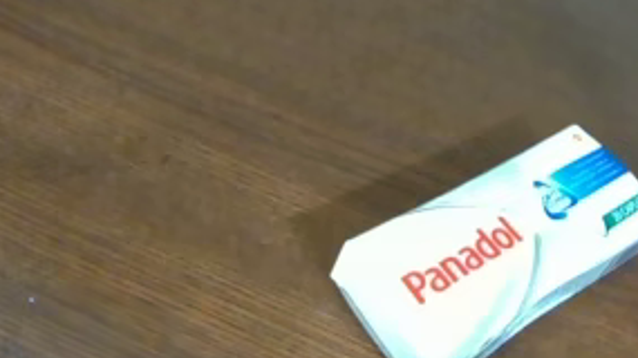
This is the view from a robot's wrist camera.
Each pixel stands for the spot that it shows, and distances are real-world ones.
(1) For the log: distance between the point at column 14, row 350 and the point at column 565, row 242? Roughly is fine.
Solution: 0.18 meters
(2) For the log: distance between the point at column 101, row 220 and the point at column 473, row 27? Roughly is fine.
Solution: 0.20 meters
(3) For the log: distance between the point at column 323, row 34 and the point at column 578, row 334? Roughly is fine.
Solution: 0.17 meters
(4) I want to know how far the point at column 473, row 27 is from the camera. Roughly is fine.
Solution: 0.36 meters
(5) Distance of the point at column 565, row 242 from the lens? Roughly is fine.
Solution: 0.25 meters
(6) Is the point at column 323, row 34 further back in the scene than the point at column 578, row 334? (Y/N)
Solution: Y
